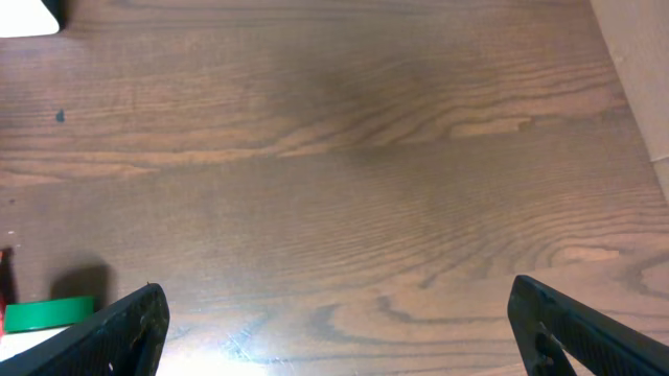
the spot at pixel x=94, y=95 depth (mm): 412
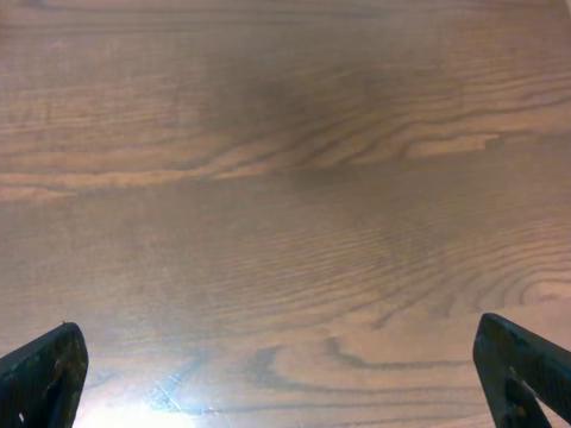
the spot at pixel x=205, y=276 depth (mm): 387
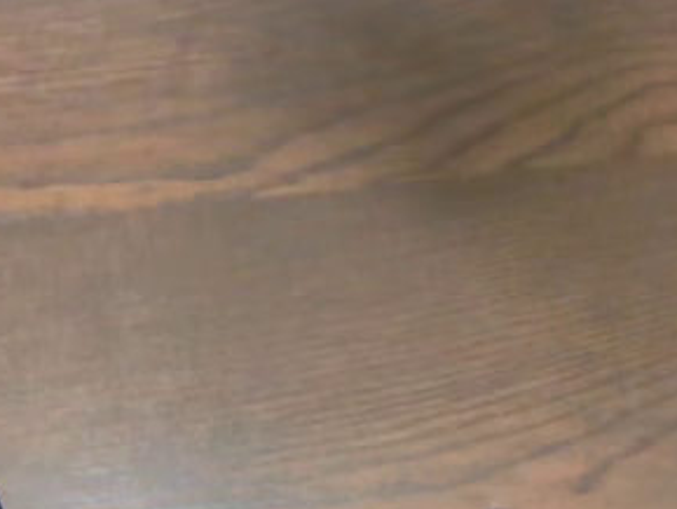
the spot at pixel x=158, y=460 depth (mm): 381
